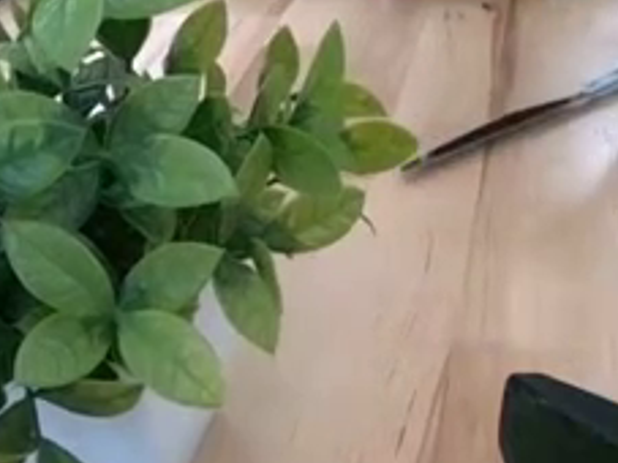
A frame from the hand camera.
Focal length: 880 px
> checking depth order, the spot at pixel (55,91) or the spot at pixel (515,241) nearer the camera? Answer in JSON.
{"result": "spot at pixel (55,91)"}
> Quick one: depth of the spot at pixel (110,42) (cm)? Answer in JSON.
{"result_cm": 19.7}
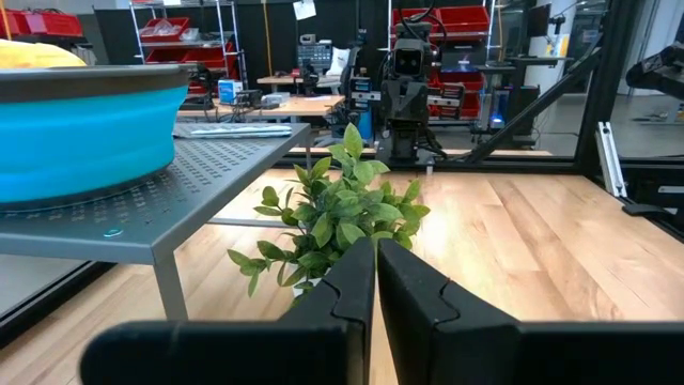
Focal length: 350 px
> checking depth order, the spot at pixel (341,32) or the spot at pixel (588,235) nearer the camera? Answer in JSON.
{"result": "spot at pixel (588,235)"}
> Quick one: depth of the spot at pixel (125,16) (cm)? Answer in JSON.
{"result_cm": 439.1}
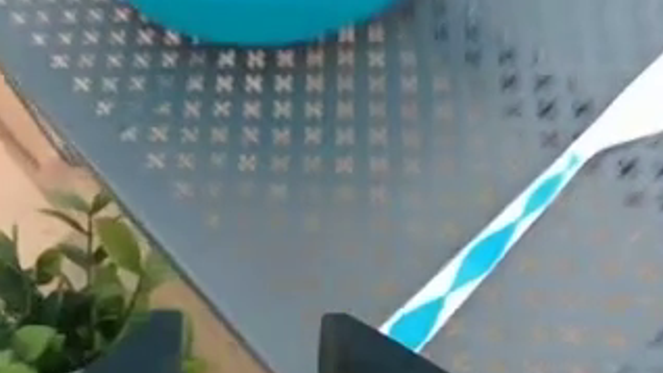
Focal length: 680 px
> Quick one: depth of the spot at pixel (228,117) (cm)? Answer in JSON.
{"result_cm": 24.3}
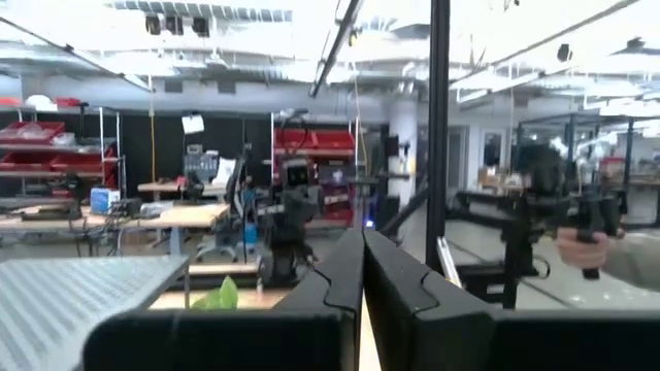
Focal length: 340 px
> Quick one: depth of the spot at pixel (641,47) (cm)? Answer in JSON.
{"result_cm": 362.7}
